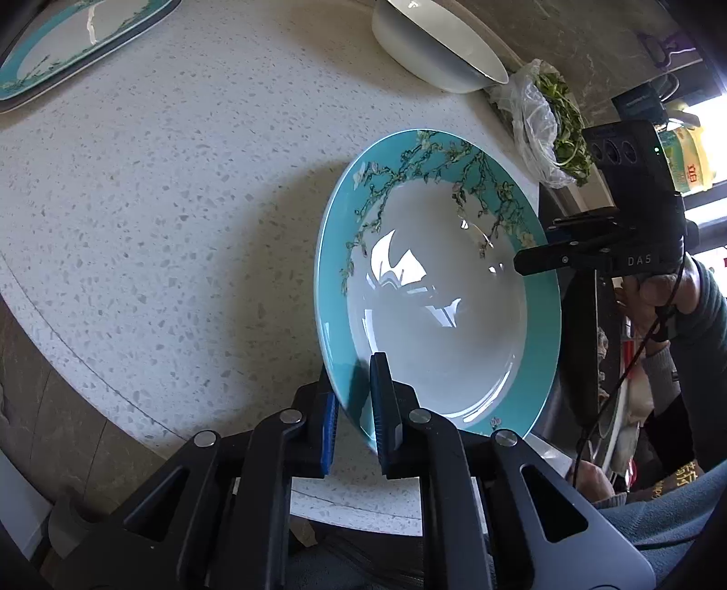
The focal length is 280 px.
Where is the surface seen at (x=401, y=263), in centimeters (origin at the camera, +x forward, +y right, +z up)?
(16.7, 2.8, 1.8)

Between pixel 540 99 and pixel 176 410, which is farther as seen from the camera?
pixel 540 99

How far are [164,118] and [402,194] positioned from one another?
17.3 centimetres

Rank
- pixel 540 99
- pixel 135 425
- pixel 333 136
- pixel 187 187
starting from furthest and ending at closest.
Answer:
pixel 540 99
pixel 333 136
pixel 187 187
pixel 135 425

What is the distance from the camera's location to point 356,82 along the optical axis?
0.682 ft

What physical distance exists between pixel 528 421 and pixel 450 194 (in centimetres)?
17.0

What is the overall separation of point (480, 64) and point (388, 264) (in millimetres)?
330

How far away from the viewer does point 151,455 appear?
10.5cm

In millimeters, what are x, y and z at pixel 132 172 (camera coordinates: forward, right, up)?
(120, -135, 74)

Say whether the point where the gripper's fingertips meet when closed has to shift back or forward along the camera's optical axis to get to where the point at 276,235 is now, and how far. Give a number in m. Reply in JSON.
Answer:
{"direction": "forward", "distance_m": 0.028}

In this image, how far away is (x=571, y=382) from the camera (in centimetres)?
24.7

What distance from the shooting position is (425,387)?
0.517ft

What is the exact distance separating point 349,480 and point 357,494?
0.048 feet

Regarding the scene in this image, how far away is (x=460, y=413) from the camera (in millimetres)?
162

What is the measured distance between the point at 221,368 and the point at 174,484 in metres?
0.09

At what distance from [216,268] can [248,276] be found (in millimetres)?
19

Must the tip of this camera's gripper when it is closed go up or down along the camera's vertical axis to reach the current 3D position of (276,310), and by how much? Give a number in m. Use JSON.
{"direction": "up", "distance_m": 0.026}

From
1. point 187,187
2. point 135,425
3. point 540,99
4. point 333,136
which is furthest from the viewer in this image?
point 540,99

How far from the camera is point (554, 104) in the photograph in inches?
9.40

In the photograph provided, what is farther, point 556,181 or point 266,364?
point 556,181

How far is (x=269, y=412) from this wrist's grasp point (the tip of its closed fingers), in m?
0.06

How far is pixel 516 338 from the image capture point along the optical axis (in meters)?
0.19

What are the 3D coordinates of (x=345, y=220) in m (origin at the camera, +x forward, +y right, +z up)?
(0.132, -0.005, 0.034)

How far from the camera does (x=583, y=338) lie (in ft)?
0.75

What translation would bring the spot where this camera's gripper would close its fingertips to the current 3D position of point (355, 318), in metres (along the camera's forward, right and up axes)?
(0.014, 0.000, 0.022)

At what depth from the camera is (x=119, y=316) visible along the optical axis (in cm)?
11.1

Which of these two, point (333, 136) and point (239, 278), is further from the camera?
point (333, 136)
